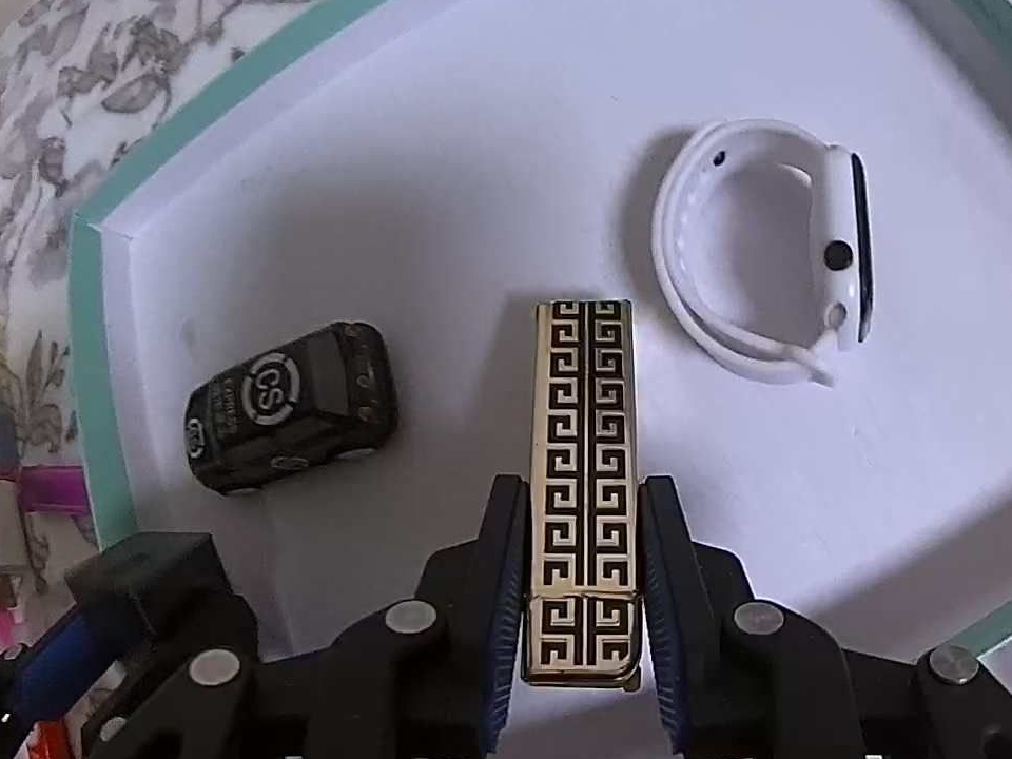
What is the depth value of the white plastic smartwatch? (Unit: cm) Approximately 11.4 centimetres.
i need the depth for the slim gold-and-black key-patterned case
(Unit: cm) Its depth is about 11.9 centimetres.
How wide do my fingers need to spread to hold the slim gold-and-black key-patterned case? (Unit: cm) 2.0 centimetres
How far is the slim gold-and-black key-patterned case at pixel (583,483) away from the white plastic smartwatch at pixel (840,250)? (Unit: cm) That's roughly 6.5 centimetres.
